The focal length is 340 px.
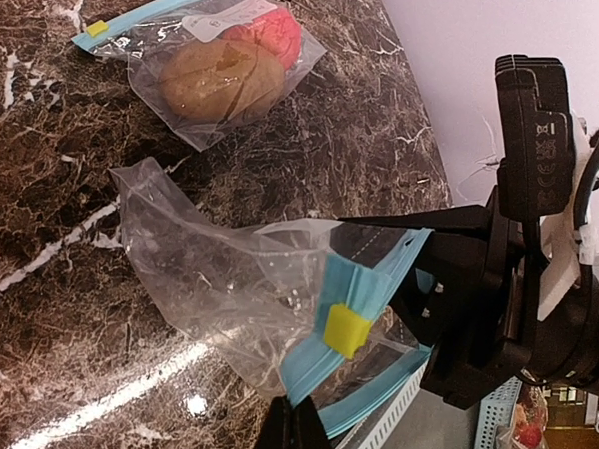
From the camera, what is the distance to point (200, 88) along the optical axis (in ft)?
0.64

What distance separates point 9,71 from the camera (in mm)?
140

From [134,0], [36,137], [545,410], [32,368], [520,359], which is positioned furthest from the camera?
[545,410]

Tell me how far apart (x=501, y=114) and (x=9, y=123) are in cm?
23.4

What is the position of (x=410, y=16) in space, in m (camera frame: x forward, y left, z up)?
(0.647, -0.254, 0.465)

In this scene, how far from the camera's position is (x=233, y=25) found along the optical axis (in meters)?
0.20

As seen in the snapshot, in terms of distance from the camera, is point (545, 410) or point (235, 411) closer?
point (235, 411)

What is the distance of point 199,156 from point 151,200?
2.07 inches

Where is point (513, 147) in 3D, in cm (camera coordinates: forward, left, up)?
(9.0, -6.6, 2.4)

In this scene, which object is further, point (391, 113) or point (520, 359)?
point (391, 113)

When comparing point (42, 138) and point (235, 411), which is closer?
point (42, 138)

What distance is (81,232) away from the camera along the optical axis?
0.17m

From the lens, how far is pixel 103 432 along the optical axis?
15.4 cm

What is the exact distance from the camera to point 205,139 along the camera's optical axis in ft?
0.65

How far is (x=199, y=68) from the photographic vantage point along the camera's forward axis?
19.4 centimetres

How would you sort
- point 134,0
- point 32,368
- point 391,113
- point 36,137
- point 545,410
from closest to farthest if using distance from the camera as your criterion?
point 32,368, point 36,137, point 134,0, point 391,113, point 545,410

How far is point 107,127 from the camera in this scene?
189 millimetres

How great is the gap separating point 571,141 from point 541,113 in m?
0.01

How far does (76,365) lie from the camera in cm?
15.3

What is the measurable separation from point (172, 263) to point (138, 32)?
15.9cm

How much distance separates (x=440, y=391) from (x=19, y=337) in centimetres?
21.6

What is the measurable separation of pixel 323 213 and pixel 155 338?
19.9 cm

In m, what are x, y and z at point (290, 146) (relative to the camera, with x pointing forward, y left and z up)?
(0.315, 0.008, 0.073)
